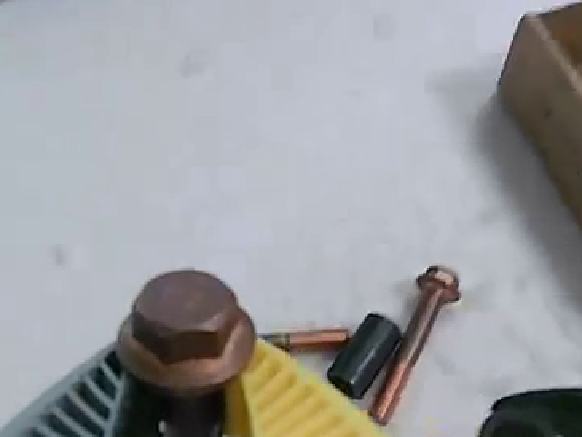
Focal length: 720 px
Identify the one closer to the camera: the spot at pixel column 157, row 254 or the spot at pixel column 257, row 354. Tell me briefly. Pretty sure it's the spot at pixel column 257, row 354.
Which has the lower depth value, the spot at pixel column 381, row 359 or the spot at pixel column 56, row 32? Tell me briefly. I'd say the spot at pixel column 381, row 359.
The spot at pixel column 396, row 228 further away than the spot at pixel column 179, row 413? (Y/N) Y
